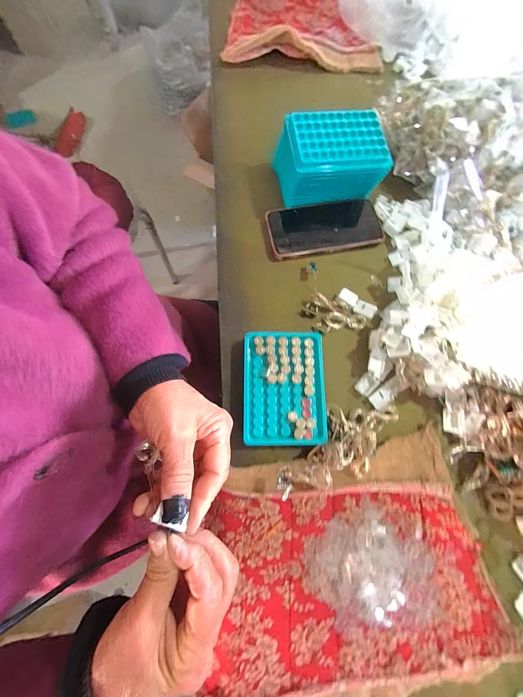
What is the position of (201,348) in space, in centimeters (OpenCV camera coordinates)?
(-11.8, 0.0, 51.6)

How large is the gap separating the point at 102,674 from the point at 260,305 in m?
0.346

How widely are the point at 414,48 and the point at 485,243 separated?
0.451 m

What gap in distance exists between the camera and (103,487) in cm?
27.2

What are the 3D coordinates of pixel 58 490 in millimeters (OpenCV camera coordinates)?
(-177, 124, 228)

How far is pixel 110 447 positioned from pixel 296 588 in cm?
24.2

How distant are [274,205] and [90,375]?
12.97 inches

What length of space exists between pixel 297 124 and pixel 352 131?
74 millimetres

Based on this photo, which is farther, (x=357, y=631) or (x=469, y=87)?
(x=469, y=87)

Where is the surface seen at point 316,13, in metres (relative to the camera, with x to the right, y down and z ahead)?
(0.108, -0.652, 0.507)

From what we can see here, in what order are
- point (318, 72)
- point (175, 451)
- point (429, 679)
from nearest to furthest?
point (175, 451) < point (429, 679) < point (318, 72)

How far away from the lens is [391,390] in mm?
335

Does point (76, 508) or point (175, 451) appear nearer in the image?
point (175, 451)

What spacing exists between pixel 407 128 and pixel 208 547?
566 mm

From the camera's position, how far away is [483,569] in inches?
11.33

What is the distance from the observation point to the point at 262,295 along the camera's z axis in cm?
36.3

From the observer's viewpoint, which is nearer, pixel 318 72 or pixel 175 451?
pixel 175 451

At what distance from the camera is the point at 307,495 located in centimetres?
28.8

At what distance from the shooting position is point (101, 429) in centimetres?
25.2

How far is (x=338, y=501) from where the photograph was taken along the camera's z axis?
29.2cm

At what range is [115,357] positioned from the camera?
231mm

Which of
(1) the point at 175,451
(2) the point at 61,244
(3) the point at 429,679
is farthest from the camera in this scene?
(3) the point at 429,679

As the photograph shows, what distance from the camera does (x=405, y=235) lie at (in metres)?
0.385
